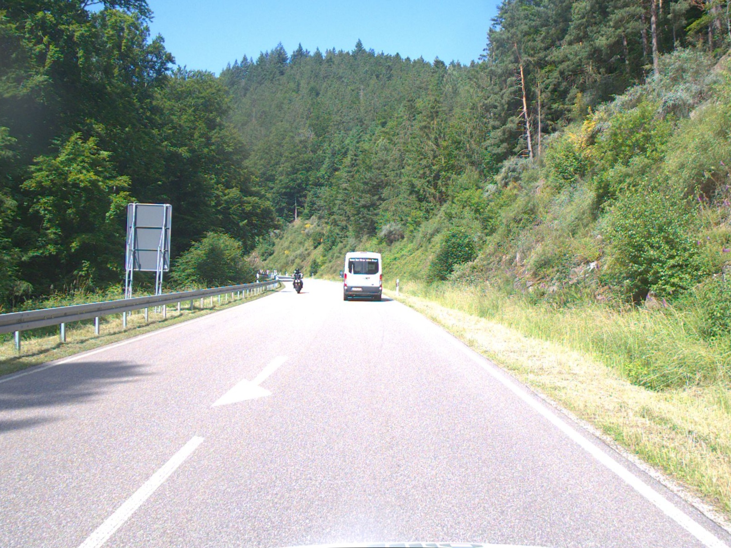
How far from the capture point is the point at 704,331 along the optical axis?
1334 cm

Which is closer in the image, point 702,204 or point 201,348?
point 201,348

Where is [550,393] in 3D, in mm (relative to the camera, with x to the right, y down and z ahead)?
(2443, 1509, 9705)

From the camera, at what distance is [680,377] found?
1129cm

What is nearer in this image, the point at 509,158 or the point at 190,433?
the point at 190,433

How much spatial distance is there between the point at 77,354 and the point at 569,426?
973cm

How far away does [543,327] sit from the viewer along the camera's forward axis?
1772cm

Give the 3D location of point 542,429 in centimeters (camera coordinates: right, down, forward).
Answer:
(177, 148, 731)

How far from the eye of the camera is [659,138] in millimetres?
28361

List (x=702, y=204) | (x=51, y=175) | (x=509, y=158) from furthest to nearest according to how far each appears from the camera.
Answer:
(x=509, y=158), (x=51, y=175), (x=702, y=204)

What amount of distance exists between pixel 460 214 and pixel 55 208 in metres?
37.0

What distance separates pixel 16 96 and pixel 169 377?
32.7m

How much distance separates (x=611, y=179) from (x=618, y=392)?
824 inches

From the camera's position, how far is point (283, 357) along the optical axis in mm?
13162

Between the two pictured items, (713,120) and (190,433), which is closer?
(190,433)

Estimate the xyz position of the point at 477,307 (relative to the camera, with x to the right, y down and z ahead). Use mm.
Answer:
(4273, 1204, 28072)

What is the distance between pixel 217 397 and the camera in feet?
29.8

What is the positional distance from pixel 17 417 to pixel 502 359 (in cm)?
790

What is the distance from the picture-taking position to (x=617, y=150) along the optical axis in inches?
1148

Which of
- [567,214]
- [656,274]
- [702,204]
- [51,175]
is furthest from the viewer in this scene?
[51,175]

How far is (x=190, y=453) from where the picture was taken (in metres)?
6.35

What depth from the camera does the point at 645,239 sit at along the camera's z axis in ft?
57.2

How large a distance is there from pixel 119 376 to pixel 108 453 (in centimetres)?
483
